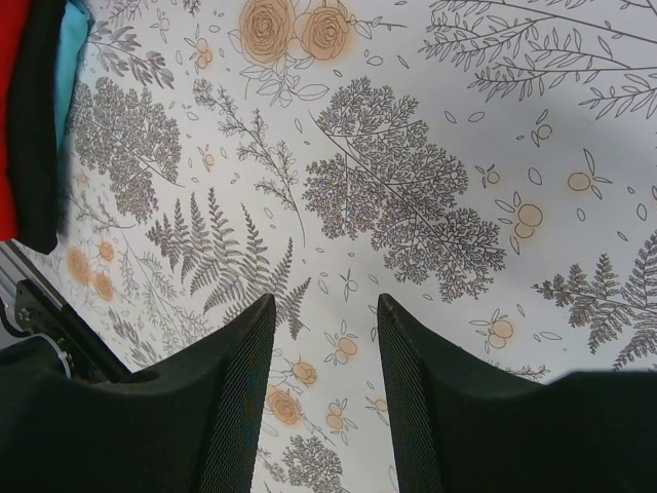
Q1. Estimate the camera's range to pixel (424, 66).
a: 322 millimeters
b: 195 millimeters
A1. b

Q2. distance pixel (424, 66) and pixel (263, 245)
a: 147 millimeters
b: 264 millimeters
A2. a

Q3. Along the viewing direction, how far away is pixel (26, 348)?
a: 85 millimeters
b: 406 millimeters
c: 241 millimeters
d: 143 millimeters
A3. b

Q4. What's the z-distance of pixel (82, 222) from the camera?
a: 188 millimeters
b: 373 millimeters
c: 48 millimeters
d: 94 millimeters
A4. b

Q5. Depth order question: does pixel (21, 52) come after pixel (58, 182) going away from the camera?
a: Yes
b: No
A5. b

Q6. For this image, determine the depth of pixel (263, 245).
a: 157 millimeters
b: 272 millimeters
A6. b

